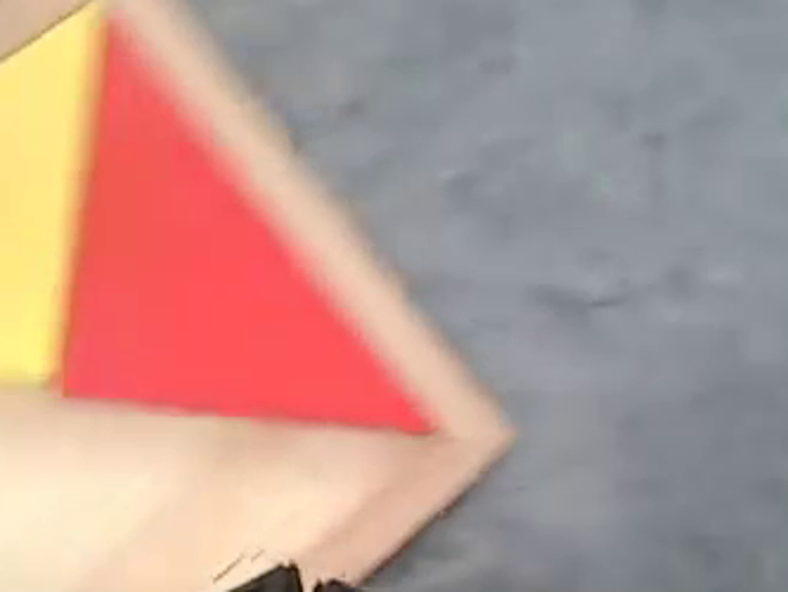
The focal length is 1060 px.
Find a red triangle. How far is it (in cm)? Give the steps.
Location: (199, 316)
Edges: (65, 389), (274, 226)
Size in the image = √((274 − 65)² + (389 − 226)²) = 265 px
True size ≈ 4.8 cm
Depth = focal length × true size ÷ size in the image = 1060 × 4.8 ÷ 265 = 19.2 cm
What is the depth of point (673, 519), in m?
0.219
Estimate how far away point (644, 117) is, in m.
0.228
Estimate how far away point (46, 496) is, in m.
0.189
